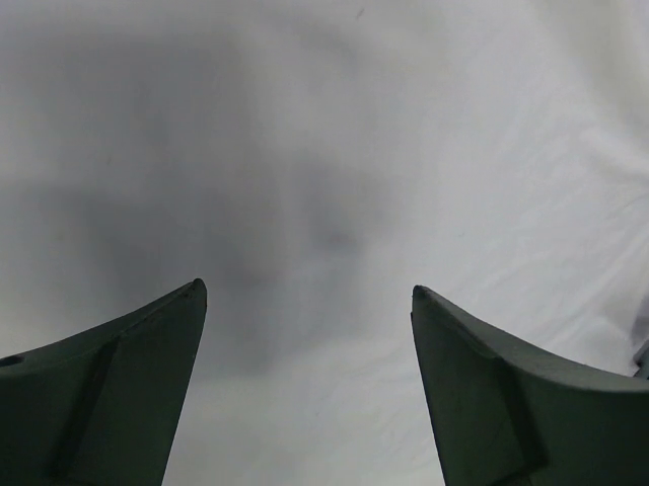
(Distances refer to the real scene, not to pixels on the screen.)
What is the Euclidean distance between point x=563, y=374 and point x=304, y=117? 12.5cm.
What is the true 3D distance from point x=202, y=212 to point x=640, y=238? 38.6cm.
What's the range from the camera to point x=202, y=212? 15.4cm.
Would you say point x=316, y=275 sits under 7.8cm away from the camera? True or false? False.
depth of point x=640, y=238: 35.2cm.
